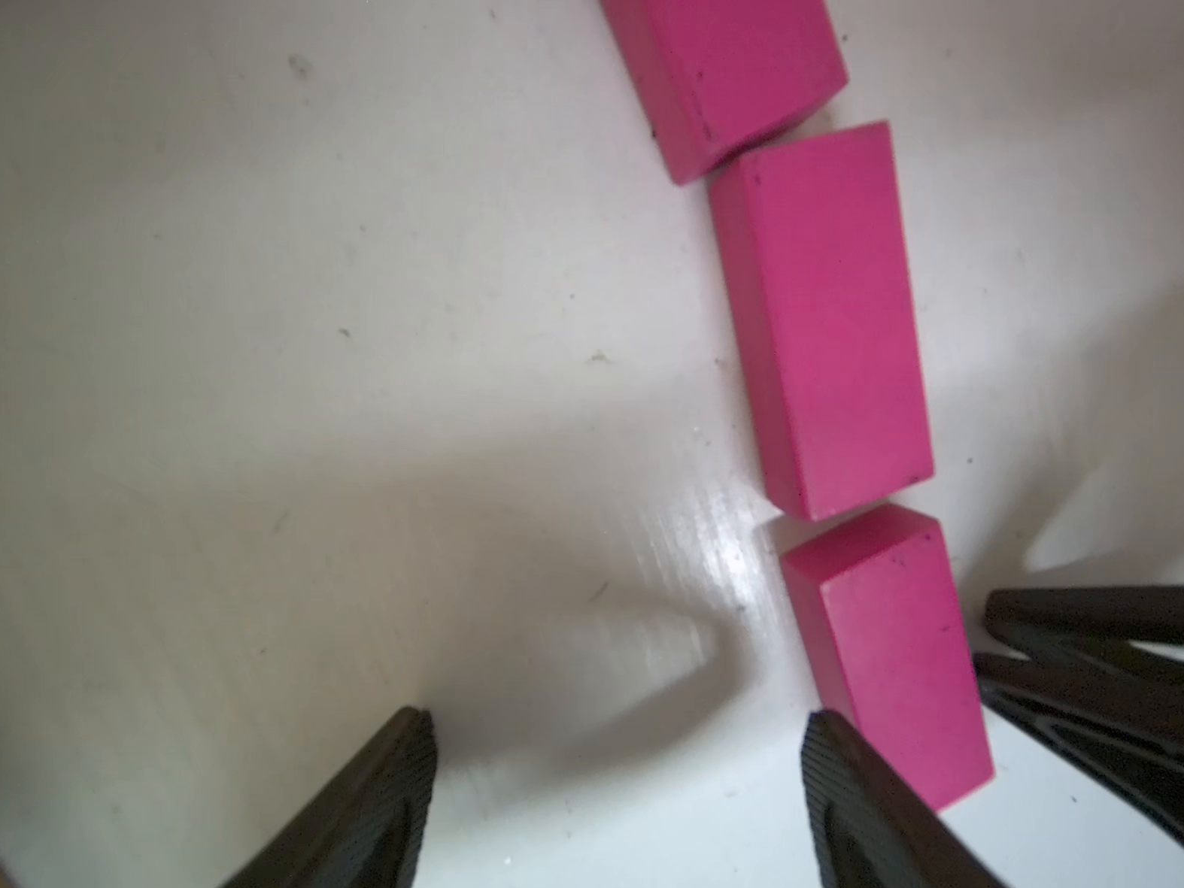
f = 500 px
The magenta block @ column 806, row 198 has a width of 3.0 centimeters.
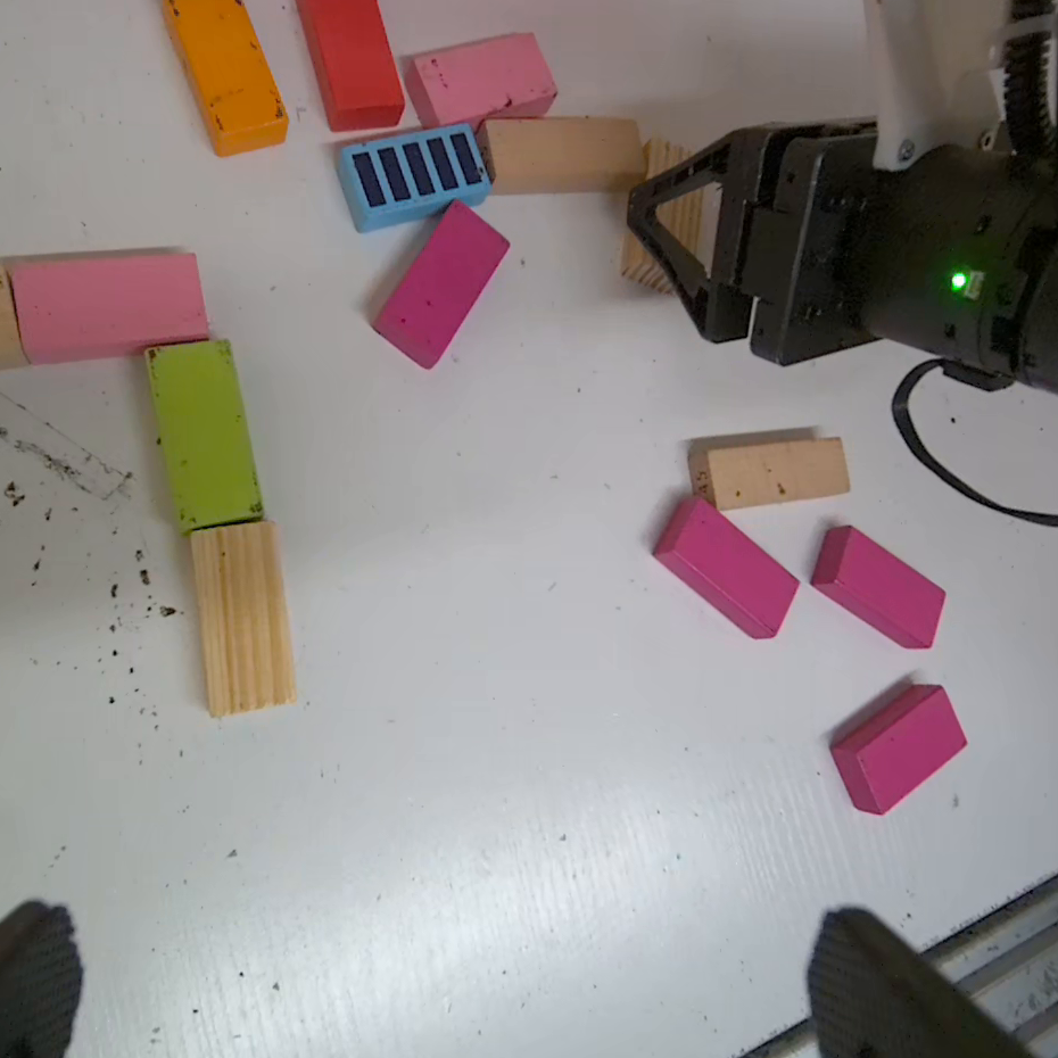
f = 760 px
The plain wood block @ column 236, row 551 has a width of 2.9 centimeters.
